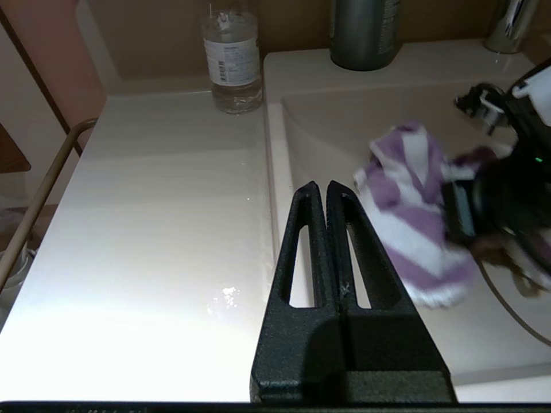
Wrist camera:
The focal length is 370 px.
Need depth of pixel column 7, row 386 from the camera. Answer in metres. 0.259 metres.
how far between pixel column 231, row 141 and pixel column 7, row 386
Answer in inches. 12.0 inches.
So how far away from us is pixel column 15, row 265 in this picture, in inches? 13.2 inches.
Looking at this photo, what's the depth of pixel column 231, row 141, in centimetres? 44.2 centimetres.
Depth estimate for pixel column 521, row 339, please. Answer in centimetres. 32.2 centimetres.
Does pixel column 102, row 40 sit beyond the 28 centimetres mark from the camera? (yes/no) Yes.
